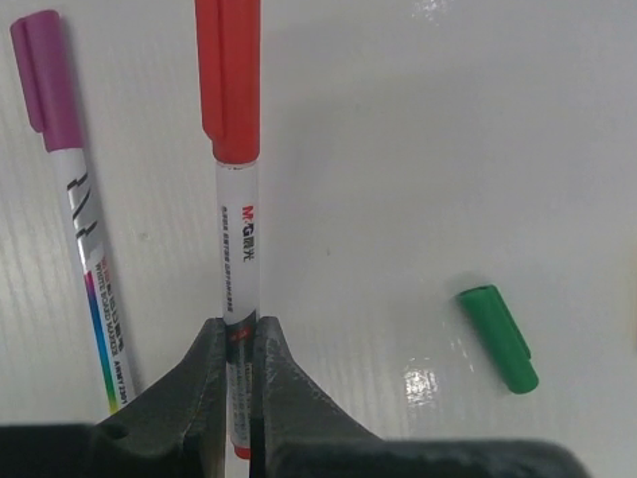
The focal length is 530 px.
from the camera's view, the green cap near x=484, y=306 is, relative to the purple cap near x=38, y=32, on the right.
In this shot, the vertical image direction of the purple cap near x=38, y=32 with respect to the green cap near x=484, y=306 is up.
